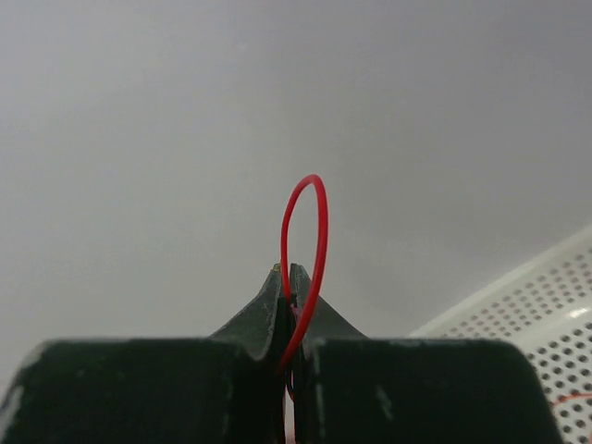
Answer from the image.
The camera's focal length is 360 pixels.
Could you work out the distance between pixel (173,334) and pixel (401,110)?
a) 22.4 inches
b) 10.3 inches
b
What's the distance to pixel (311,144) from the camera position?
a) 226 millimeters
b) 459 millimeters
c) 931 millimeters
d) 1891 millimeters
a
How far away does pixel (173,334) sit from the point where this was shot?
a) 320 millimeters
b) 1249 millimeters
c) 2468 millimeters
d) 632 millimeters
a
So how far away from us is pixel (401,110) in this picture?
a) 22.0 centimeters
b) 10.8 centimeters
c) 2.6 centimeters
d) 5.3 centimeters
a
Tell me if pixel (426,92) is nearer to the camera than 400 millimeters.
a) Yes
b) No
a
